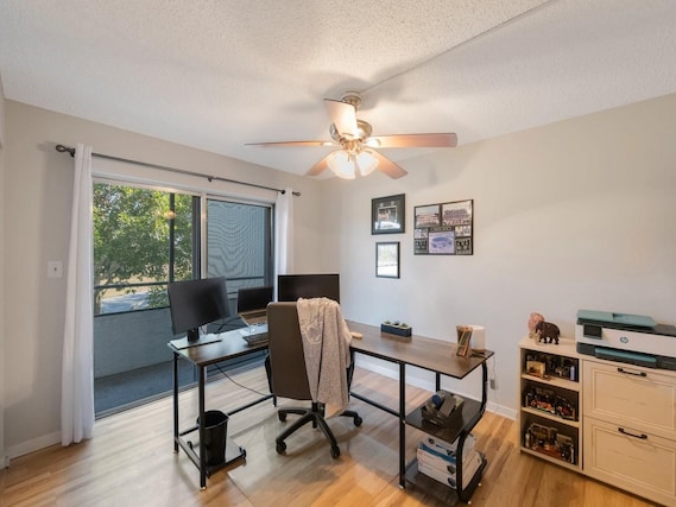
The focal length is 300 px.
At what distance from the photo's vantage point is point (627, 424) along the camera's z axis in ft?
5.49

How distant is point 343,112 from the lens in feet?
5.25

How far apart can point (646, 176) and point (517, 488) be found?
2175 mm

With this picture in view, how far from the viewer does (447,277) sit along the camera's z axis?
286 cm

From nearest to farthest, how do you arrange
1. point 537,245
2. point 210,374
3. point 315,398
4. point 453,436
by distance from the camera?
point 453,436
point 315,398
point 537,245
point 210,374

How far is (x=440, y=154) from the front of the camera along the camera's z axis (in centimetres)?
290

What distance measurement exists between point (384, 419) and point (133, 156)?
3.12m

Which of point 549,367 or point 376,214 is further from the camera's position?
point 376,214

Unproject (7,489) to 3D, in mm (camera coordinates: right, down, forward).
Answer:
(-1949, 1401, 1845)

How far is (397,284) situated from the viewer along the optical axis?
10.7ft

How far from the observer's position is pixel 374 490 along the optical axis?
1780 mm

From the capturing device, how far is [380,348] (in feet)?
6.61

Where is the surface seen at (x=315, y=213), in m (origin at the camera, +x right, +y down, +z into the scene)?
(-0.30, -0.55, 4.08)

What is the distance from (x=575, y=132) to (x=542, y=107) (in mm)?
385

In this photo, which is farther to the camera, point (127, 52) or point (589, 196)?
point (589, 196)

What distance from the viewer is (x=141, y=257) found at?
295cm

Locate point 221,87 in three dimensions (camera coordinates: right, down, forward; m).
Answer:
(-0.73, -1.05, 1.90)

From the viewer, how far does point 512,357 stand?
2.46m

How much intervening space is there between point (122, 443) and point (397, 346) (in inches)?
84.7

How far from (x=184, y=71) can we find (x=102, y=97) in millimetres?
774

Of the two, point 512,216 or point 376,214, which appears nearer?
point 512,216

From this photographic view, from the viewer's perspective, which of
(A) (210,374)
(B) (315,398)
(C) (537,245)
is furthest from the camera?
(A) (210,374)

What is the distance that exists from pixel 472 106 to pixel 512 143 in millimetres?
687
